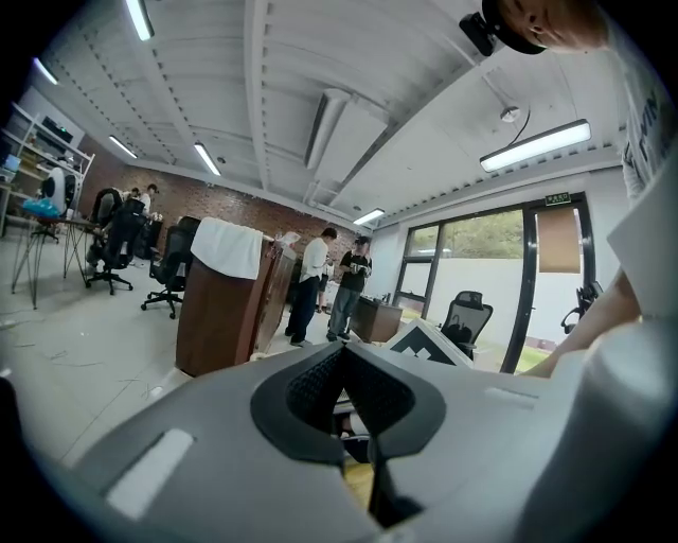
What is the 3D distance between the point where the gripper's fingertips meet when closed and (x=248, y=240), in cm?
73.0

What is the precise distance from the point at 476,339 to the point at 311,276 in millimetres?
1808

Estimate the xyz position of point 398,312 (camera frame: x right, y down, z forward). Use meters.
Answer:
(0.863, 0.676, 2.222)

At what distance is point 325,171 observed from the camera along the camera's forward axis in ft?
7.762

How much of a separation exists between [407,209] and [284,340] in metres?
3.542

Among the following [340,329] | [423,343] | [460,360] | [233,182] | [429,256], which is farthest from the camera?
[233,182]

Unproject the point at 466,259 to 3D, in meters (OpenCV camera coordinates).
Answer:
(2.157, -0.123, 2.307)

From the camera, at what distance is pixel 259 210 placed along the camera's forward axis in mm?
3750

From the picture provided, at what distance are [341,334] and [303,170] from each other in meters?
3.138

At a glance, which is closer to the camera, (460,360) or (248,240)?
(460,360)

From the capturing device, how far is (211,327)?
65.3 cm

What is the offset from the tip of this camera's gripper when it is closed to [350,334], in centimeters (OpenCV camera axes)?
(15.1, 104.5, 233.9)

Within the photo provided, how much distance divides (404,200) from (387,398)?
3649 millimetres

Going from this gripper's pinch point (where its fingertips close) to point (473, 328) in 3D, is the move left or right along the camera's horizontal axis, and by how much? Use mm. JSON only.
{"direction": "right", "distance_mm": 1240}

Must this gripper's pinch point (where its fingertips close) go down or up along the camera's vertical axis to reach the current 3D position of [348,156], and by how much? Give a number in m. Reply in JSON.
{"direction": "up", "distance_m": 1.569}

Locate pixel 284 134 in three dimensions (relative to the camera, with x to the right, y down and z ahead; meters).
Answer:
(-0.874, -2.077, 1.999)

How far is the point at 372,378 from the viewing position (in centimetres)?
7.7

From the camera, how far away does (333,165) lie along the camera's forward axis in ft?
7.214

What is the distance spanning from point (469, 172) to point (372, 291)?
3.327 meters

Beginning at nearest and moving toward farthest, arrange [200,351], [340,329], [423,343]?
[423,343], [200,351], [340,329]

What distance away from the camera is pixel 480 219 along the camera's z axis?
7.096 ft

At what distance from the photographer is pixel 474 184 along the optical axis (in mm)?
1915

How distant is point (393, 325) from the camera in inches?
86.28

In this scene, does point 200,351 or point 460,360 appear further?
point 200,351

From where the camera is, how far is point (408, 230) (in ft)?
12.335

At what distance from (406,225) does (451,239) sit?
4.138 feet

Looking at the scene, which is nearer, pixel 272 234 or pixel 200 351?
pixel 200 351
